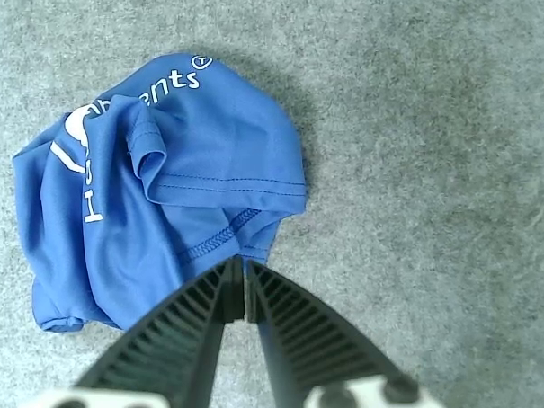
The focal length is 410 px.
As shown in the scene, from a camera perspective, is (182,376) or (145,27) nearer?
(182,376)

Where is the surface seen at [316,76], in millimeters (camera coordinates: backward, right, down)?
(-261, 29, -82)

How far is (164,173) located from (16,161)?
9.9cm

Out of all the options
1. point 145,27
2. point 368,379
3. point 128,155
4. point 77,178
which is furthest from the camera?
point 145,27

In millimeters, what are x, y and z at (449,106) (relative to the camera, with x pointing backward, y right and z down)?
(-254, 110, -61)

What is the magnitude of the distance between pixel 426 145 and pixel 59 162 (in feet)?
0.741

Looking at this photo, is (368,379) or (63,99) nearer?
(368,379)

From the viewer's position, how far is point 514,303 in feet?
0.844

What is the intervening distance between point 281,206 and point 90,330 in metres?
0.172

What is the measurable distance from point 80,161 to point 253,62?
0.409 ft

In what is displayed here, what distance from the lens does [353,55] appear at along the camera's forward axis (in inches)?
10.16

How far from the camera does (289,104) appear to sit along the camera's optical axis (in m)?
0.264

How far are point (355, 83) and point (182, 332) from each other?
209 millimetres

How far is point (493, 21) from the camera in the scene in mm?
248

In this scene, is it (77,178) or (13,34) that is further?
(13,34)

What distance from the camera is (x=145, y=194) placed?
0.224 meters

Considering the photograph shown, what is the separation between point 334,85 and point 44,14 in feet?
0.678

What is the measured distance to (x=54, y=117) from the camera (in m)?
0.282

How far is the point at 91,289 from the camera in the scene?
9.73 inches

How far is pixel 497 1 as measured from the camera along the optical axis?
24.7 cm

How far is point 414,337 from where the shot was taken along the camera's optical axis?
26.5 centimetres

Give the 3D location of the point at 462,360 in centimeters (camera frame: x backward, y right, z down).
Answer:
(-26.3, 12.2, 10.0)

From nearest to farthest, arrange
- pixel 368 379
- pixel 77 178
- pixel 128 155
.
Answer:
pixel 368 379, pixel 128 155, pixel 77 178
